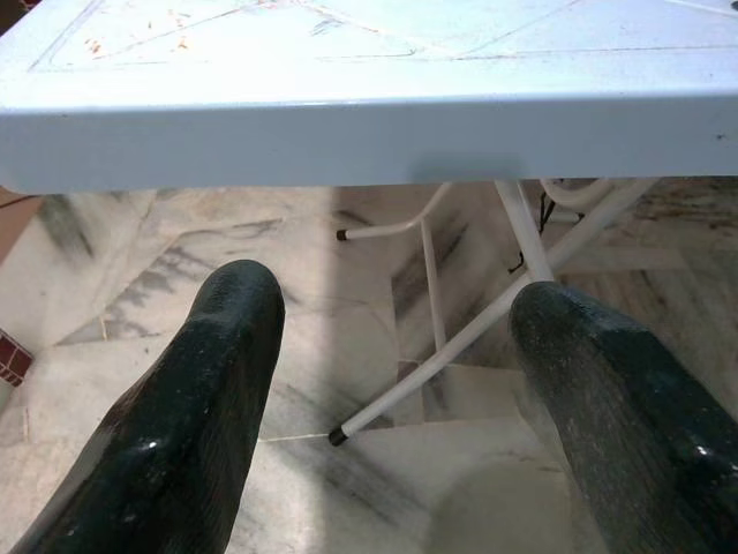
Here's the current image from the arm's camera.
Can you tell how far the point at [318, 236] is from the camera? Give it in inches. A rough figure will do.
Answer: About 43 inches from the camera.
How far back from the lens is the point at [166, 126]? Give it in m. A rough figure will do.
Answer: It's roughly 0.18 meters from the lens.
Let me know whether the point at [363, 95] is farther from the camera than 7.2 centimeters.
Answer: yes
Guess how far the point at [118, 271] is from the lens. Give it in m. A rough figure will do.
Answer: Somewhere near 1.05 meters.
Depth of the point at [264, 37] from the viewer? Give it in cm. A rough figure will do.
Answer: About 21 centimeters from the camera.
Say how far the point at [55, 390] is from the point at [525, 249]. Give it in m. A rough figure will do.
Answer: Best guess: 0.89 meters.
